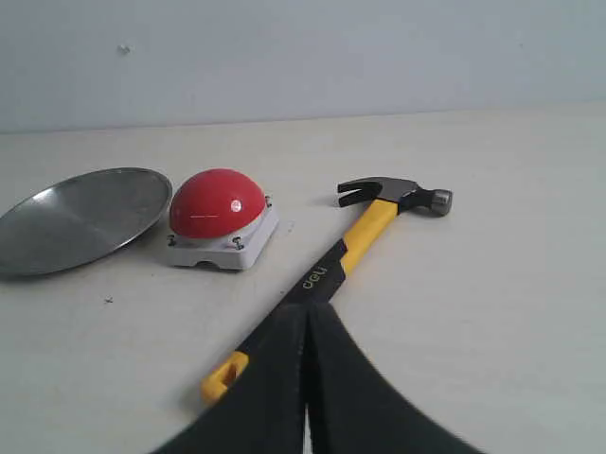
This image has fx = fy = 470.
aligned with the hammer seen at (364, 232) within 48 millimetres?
no
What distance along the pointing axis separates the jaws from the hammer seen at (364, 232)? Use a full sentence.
In the gripper's forward direction, the gap from the tips to the hammer seen at (364, 232) measures 28.1 centimetres.
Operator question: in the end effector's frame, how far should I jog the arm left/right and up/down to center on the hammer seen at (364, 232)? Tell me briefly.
You'd move 5.9 centimetres right and 9.4 centimetres down.
